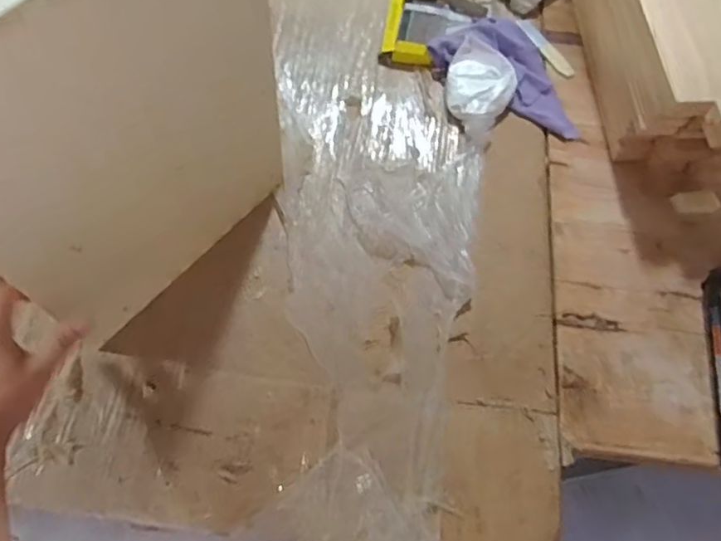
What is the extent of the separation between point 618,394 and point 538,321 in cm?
10.3

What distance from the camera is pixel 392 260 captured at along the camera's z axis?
0.678m

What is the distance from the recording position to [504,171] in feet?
2.400

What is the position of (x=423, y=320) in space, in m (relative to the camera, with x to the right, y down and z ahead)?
(0.065, 0.051, 0.653)

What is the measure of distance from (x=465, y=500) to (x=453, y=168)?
359mm

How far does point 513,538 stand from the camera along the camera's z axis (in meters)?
0.579

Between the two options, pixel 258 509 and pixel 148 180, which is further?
pixel 258 509

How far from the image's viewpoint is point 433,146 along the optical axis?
2.412ft

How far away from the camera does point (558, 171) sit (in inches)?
29.07

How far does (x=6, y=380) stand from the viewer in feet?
1.462

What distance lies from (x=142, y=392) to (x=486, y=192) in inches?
17.04

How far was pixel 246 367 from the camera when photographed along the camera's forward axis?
0.624 m

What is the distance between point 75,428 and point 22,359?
0.154 m

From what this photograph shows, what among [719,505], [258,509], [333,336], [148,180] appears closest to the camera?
[148,180]

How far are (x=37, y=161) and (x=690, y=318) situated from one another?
0.648m

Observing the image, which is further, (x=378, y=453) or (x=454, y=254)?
(x=454, y=254)

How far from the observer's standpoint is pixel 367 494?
587 mm

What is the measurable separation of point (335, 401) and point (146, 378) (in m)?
0.190

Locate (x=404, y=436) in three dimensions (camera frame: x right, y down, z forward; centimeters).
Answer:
(4.1, 16.0, 60.9)

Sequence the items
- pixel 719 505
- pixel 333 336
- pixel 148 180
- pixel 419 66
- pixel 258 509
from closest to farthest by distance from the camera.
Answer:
pixel 148 180 < pixel 258 509 < pixel 333 336 < pixel 419 66 < pixel 719 505

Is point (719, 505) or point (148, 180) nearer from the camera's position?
point (148, 180)

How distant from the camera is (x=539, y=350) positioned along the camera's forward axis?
0.653m

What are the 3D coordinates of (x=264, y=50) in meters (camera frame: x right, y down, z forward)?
(-0.080, -0.183, 0.492)
